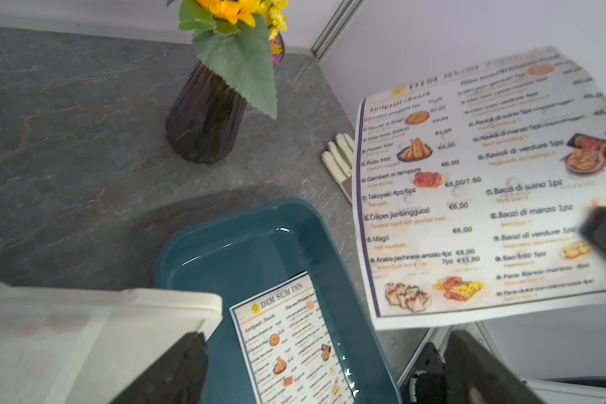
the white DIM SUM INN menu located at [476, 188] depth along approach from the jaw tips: 6.6 cm
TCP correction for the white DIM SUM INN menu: right by 8.1 cm, up by 2.5 cm
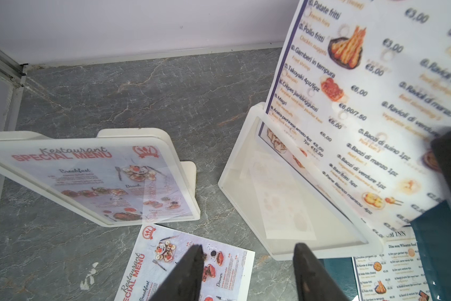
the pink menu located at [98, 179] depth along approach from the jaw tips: 10.4 cm
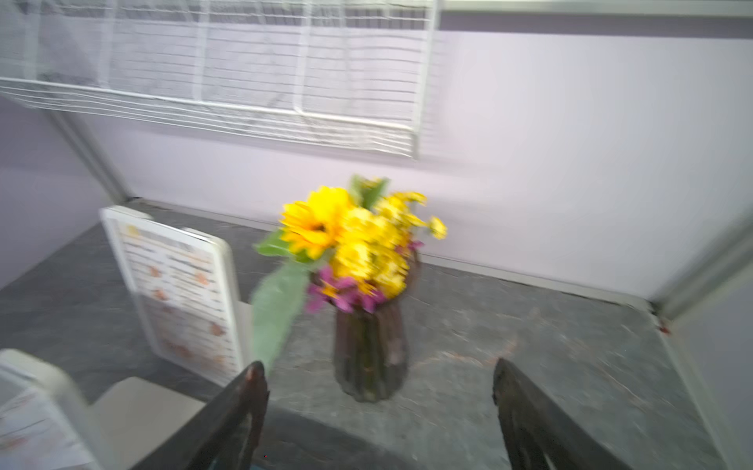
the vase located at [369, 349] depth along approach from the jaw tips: 13.3 cm
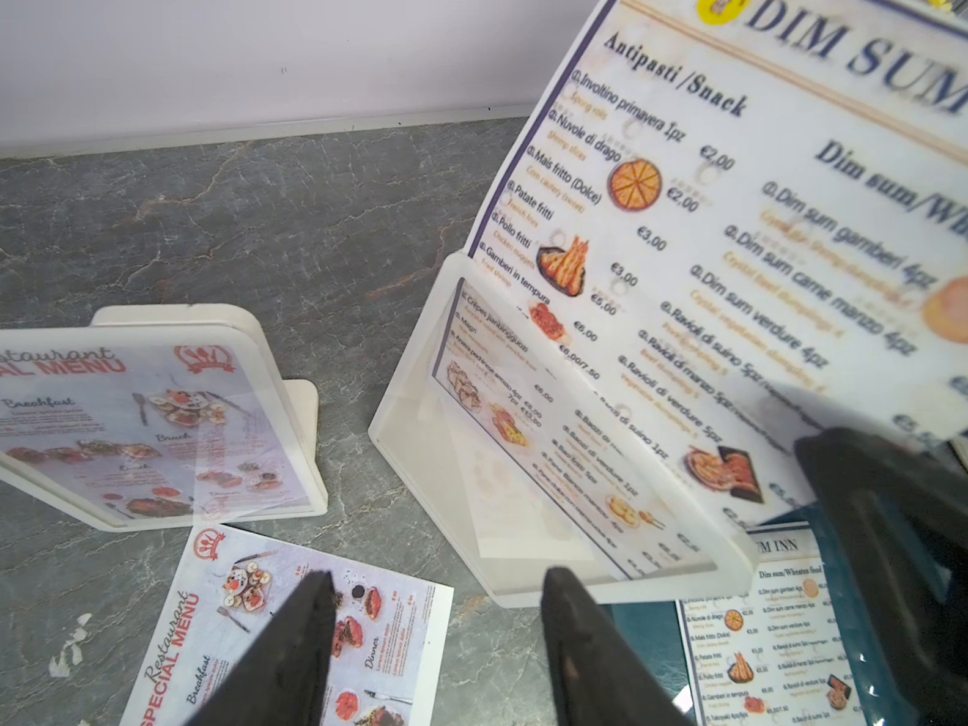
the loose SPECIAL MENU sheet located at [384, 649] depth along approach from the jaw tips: 12.3 cm
